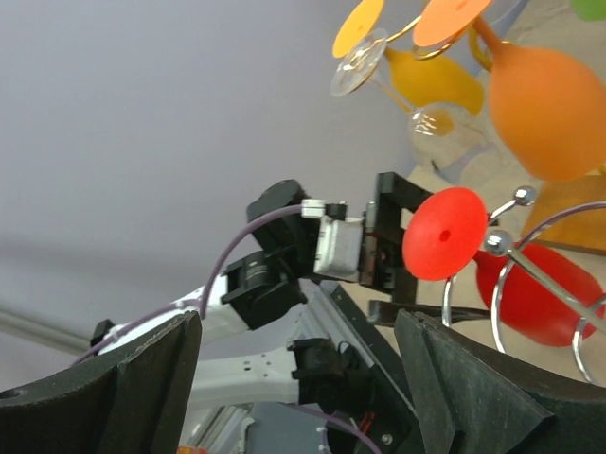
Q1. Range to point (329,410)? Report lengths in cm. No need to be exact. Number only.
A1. 58

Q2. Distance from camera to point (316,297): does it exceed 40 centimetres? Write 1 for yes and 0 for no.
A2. 1

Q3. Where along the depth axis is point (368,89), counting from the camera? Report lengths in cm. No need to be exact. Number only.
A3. 77

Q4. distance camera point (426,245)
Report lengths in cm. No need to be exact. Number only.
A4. 32

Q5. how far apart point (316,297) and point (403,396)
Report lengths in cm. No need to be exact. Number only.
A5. 34

